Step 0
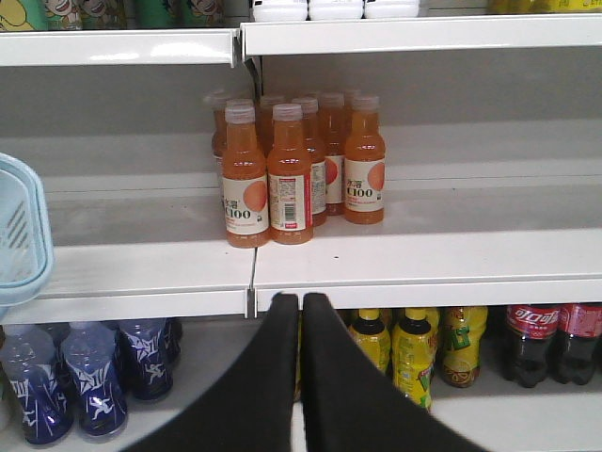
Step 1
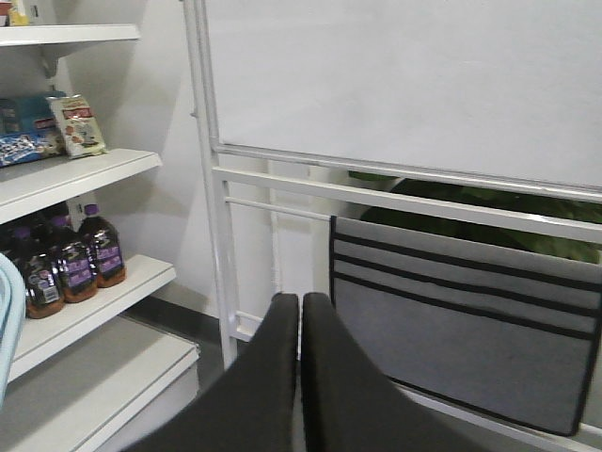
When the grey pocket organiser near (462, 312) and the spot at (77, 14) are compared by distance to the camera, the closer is the grey pocket organiser near (462, 312).
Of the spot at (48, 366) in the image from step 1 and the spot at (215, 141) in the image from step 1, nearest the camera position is the spot at (215, 141) in the image from step 1.
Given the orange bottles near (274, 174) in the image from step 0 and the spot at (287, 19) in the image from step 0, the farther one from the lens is the orange bottles near (274, 174) in the image from step 0.
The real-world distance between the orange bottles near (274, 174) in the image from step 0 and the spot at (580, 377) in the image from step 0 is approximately 24.9 inches.
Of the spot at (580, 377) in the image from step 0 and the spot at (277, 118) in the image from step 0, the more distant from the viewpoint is the spot at (580, 377) in the image from step 0.
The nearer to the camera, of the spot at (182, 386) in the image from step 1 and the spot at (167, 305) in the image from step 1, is the spot at (182, 386) in the image from step 1.
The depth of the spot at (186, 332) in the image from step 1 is 65.1 inches.
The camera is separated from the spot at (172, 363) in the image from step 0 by 33.9 inches.
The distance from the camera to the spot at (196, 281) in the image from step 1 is 61.3 inches.
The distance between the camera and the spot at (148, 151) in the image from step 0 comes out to 33.6 inches.
